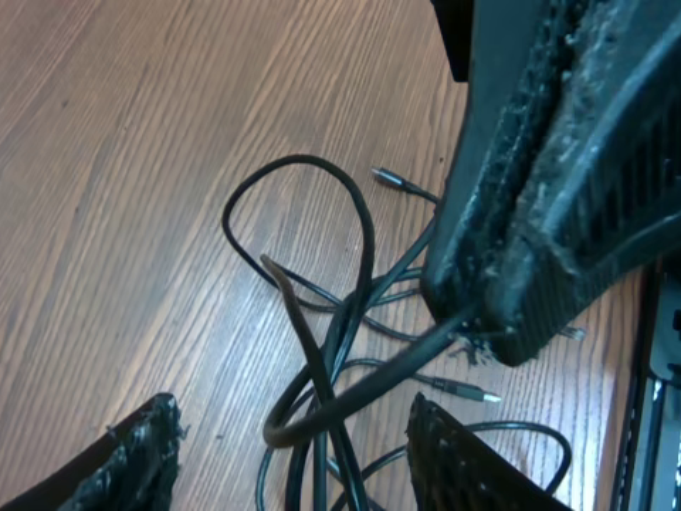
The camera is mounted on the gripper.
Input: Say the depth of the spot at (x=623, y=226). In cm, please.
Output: 7.9 centimeters
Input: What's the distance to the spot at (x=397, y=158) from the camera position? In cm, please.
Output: 42.1 centimeters
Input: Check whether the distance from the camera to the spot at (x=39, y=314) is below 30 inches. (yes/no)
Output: Yes
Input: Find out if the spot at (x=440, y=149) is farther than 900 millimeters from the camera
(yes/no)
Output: No
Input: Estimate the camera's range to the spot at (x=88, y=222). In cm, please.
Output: 40.0 centimeters
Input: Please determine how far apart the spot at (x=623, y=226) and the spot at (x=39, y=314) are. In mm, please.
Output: 428 millimeters
